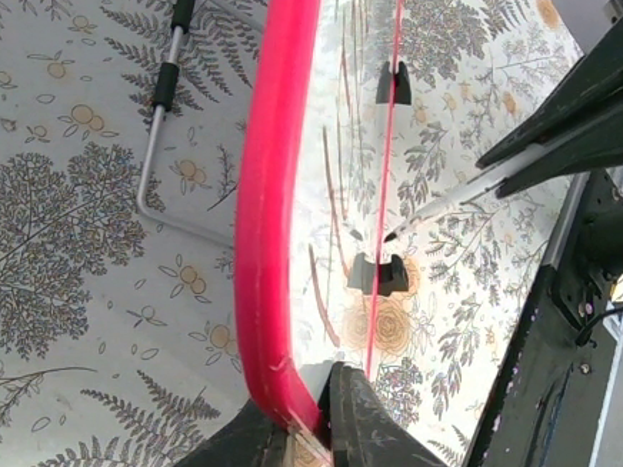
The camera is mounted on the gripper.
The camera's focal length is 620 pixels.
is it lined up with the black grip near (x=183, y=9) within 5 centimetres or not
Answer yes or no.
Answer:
No
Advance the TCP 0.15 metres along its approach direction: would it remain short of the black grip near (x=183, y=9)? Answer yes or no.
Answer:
Yes
